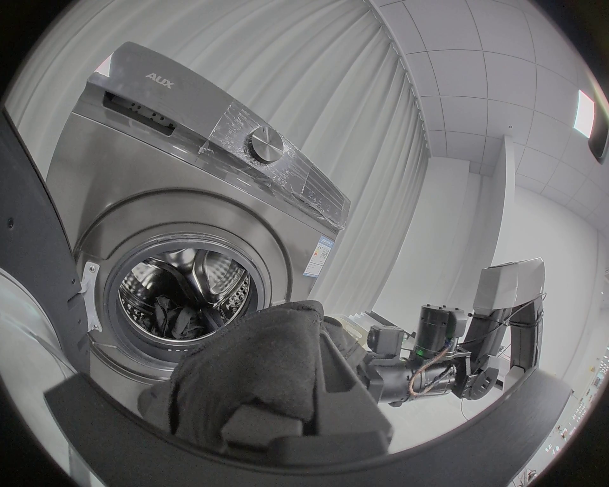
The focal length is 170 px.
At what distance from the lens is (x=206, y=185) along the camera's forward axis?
0.207 m

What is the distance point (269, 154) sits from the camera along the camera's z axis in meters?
0.234

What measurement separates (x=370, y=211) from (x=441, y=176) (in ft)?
6.616

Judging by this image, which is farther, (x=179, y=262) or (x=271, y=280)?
(x=179, y=262)

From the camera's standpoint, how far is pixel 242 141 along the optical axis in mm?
213

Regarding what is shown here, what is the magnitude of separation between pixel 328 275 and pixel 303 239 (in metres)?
0.916

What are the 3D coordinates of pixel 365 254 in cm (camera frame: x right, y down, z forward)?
(58.6, 11.6, 153.2)

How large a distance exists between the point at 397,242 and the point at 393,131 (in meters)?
1.420

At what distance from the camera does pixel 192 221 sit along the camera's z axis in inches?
8.66

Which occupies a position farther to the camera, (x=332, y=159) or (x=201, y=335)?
(x=332, y=159)

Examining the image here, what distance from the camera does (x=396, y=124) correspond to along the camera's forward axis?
4.080 ft

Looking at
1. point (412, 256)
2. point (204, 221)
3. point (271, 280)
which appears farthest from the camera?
point (412, 256)

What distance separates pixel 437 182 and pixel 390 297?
2008 millimetres

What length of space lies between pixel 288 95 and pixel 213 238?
0.783m

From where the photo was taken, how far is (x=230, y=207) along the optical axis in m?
0.250

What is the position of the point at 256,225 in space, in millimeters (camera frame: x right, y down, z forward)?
(-87, -32, 292)

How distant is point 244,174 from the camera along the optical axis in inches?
9.27

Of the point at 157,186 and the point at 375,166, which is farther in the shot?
the point at 375,166

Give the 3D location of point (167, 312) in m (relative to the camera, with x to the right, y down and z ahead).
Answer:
(-0.383, 0.195, 0.355)

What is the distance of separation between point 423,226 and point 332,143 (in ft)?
6.980

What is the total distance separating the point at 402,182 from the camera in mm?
1640

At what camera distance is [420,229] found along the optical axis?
7.140 ft

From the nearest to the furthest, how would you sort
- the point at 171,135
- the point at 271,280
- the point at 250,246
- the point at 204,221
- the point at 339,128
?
1. the point at 171,135
2. the point at 204,221
3. the point at 250,246
4. the point at 271,280
5. the point at 339,128
